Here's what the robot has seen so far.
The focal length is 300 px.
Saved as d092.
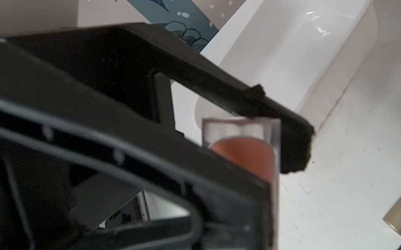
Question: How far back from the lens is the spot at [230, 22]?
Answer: Looks like 0.557 m.

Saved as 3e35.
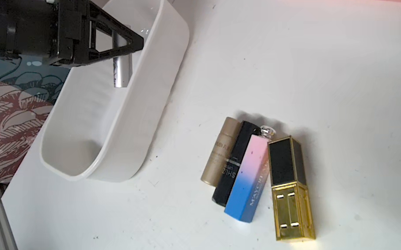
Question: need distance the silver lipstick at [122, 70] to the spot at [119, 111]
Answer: Straight line: 0.078 m.

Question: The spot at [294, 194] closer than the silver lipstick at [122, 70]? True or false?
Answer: true

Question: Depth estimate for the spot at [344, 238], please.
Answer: Maybe 0.209 m.

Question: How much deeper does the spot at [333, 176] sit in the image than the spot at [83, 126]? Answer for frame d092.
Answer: By about 0.234 m.

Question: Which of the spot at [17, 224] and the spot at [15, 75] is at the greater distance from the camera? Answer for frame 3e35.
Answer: The spot at [15, 75] is the farther one.

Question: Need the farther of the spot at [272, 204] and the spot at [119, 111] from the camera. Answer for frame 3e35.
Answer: That would be the spot at [119, 111].

